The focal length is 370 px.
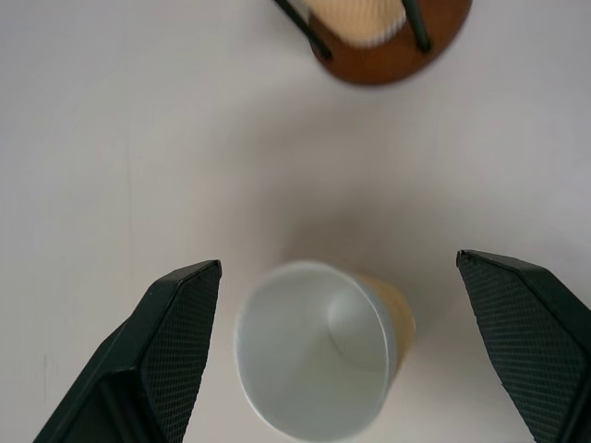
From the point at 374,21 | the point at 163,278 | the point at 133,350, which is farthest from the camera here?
the point at 374,21

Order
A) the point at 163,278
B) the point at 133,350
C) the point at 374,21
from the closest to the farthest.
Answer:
the point at 133,350
the point at 163,278
the point at 374,21

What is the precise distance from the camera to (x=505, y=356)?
3.21 inches

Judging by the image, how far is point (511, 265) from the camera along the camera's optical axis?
0.264 ft

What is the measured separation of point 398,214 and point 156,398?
7.30 inches

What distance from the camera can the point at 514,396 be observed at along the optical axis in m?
0.078

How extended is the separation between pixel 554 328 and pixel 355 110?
0.199 meters

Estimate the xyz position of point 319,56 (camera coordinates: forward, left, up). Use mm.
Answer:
(248, -16, 114)

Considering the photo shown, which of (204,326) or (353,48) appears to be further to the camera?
(353,48)

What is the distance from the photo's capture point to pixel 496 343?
0.281ft

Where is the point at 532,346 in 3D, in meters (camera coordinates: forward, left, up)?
(0.072, -0.047, -0.025)

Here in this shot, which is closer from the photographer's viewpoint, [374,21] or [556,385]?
[556,385]

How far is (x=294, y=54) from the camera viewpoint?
264 mm

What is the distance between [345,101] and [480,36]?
0.086 metres

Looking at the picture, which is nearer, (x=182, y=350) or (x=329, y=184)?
(x=182, y=350)

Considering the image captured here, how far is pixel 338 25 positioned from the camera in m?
0.209

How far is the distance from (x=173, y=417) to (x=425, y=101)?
0.215 metres

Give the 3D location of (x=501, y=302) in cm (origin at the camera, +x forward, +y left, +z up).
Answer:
(8.3, -4.8, -1.8)

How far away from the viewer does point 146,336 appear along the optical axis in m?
0.063

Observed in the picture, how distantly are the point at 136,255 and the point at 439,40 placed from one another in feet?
0.984

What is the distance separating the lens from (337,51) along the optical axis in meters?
0.240

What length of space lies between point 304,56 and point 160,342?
24.3 cm

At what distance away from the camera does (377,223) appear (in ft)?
0.750
